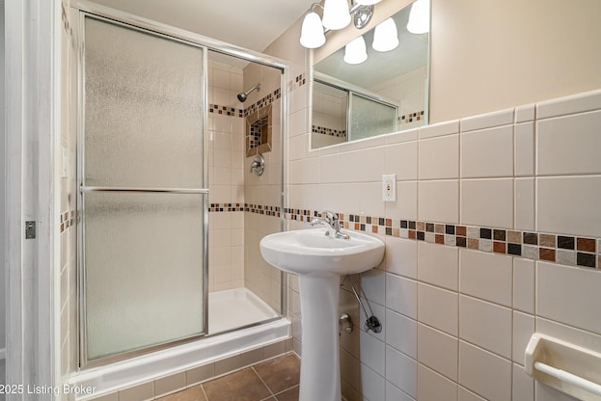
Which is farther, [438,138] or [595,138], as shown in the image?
[438,138]

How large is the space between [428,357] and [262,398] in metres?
0.88

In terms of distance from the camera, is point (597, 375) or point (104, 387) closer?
point (597, 375)

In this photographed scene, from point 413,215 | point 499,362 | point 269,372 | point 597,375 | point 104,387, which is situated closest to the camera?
point 597,375

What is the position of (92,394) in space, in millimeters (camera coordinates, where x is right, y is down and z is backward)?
(-962, 898, -1197)

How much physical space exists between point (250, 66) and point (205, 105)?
1081 millimetres

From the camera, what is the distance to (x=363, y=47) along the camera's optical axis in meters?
1.33

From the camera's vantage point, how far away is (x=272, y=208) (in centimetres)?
207

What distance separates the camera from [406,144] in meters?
1.04

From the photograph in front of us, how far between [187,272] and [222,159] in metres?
1.27

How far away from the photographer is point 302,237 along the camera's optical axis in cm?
138

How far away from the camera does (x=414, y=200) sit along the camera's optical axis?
1017 mm

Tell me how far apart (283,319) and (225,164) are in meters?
1.49

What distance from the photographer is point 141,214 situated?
1.37 meters

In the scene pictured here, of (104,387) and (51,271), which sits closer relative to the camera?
(51,271)

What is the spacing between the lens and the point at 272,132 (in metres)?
2.06

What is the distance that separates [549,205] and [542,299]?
25 centimetres

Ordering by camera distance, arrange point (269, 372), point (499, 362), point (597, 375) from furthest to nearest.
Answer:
point (269, 372) → point (499, 362) → point (597, 375)

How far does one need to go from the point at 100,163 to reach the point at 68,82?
36 cm

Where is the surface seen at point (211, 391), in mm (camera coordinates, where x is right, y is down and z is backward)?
(-472, 1018, -1386)

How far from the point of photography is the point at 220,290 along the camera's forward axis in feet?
8.15

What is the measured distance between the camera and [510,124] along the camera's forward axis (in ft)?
2.53

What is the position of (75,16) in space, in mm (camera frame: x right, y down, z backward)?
(-1037, -848, -1205)
